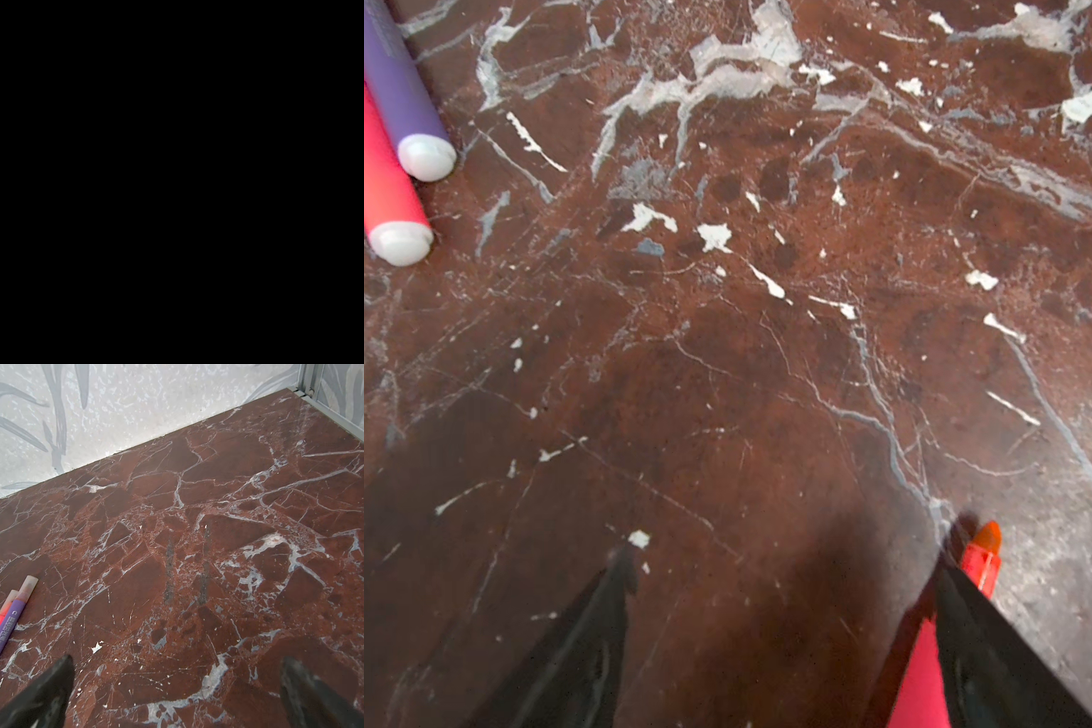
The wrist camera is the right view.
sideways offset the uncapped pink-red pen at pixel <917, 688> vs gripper 32 mm right, approximately.
